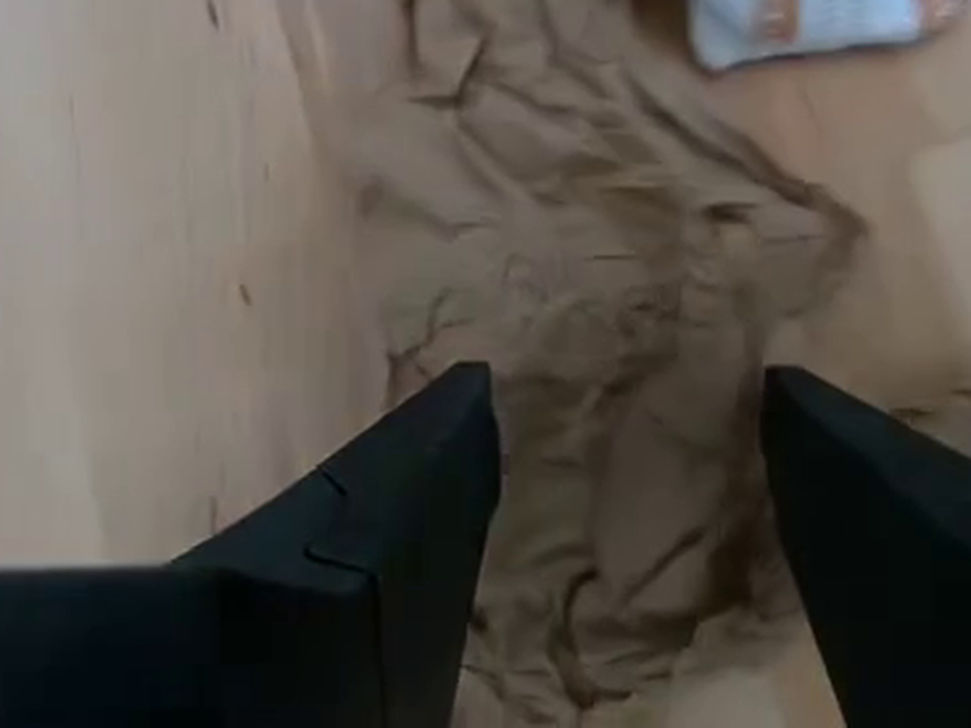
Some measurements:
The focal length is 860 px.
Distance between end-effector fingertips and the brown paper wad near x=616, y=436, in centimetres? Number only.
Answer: 1.9
